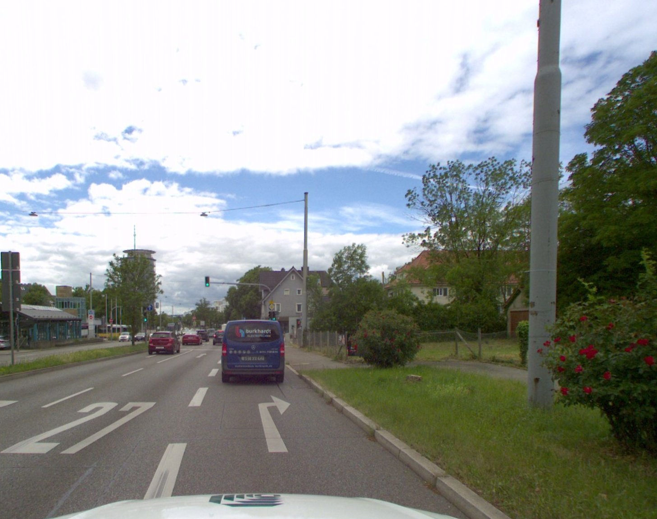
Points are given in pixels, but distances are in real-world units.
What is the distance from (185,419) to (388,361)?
8009 millimetres

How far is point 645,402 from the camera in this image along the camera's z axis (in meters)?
4.87

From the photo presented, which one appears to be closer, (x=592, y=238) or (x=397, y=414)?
(x=397, y=414)

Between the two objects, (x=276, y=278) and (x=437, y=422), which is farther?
(x=276, y=278)

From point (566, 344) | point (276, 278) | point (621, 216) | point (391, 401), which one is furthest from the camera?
point (276, 278)

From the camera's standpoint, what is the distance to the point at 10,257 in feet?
43.1

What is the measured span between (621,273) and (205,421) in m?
28.4

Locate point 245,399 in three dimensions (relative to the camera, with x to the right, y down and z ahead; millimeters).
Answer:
(-1821, 2995, 9049)

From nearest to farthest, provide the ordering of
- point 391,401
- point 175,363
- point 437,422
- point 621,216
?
point 437,422
point 391,401
point 175,363
point 621,216

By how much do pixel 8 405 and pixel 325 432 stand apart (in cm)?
644

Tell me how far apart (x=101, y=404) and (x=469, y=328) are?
30459 millimetres

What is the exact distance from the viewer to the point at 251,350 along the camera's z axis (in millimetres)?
11615

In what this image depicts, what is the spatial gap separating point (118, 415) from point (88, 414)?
593 millimetres

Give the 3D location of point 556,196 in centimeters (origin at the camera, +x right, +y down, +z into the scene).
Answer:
(335, -88, 782)

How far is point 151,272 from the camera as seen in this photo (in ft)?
106

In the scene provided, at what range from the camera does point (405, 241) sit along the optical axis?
43086 mm

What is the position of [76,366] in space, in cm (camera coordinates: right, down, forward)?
(-1055, 427, 1624)

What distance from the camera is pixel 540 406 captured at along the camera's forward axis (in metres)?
6.95

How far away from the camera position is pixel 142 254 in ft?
107

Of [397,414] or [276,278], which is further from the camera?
[276,278]

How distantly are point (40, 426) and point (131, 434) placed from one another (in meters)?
1.63

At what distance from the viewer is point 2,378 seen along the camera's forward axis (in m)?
10.8

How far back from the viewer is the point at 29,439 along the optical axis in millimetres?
5137
